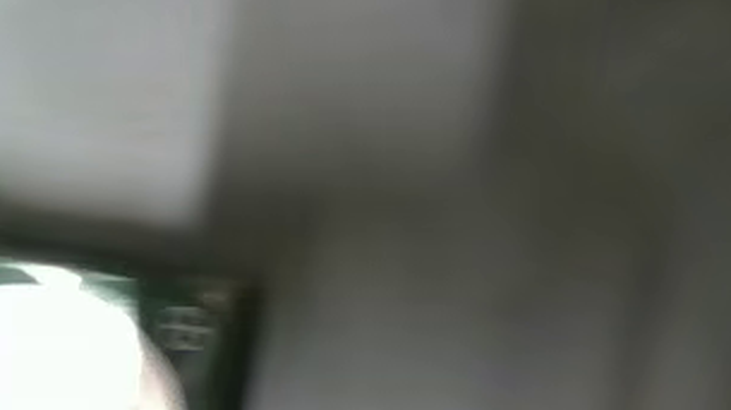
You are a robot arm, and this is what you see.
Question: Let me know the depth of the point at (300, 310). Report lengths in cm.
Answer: 15.4 centimeters

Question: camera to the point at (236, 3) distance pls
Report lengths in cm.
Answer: 15.6 centimeters

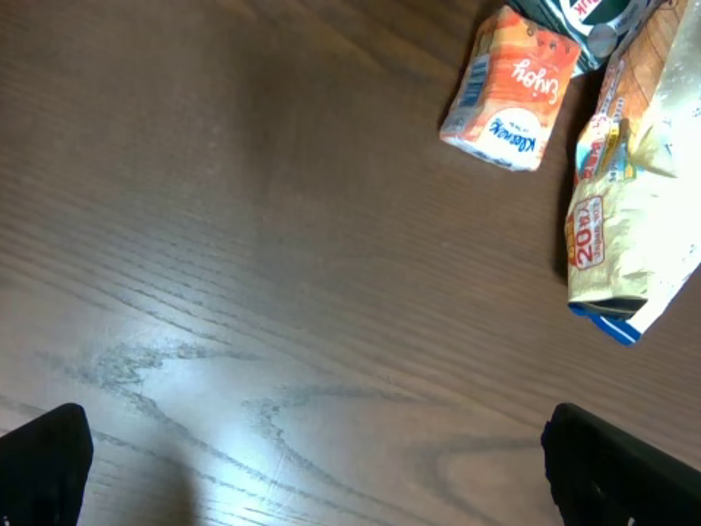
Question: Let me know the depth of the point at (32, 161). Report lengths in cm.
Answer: 23.6 centimeters

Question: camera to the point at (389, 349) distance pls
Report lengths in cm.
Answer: 29.8 centimeters

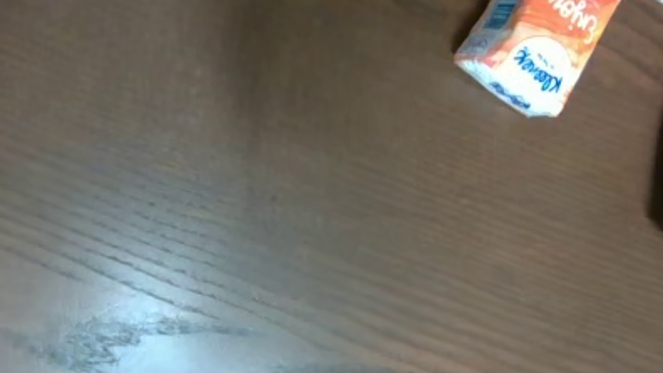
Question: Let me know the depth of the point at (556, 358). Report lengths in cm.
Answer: 31.0 centimeters

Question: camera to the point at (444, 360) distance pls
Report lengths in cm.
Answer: 29.9 centimeters

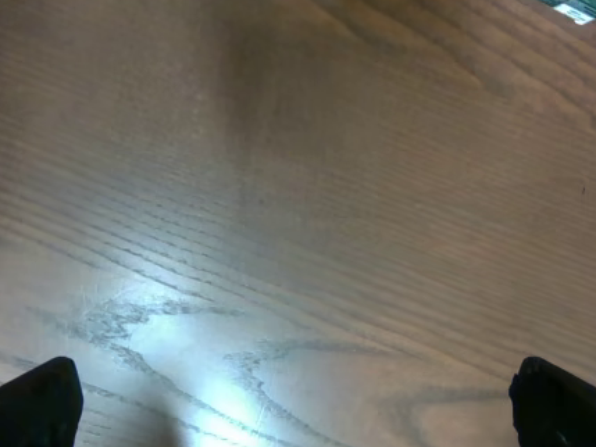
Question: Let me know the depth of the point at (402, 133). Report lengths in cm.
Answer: 28.4 centimeters

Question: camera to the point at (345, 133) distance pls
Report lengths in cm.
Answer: 27.8 centimeters

